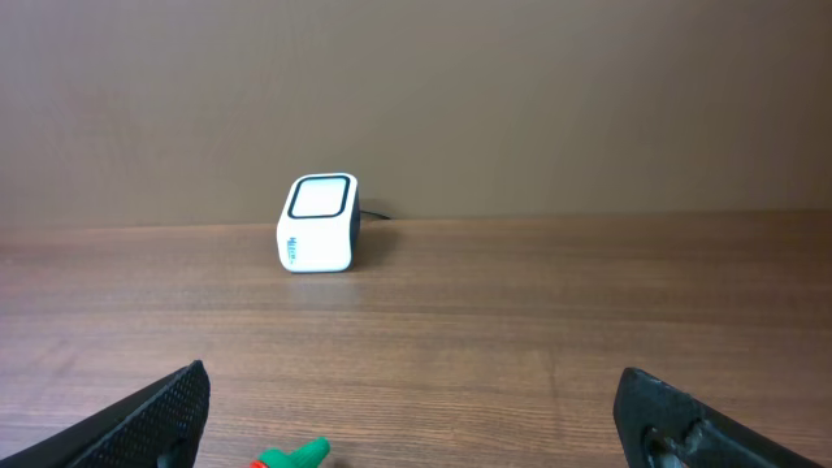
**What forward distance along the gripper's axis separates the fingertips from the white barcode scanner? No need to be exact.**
39 cm.

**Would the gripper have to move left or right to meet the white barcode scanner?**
Left.

